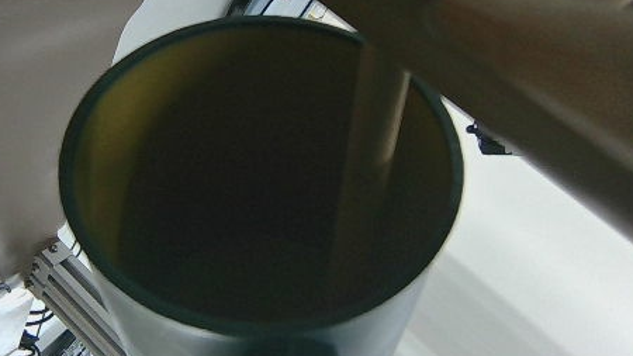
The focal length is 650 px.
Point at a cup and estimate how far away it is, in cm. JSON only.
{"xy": [201, 155], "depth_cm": 17.0}
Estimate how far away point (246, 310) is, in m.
0.18
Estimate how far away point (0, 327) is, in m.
0.73
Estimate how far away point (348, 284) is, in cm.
16.1
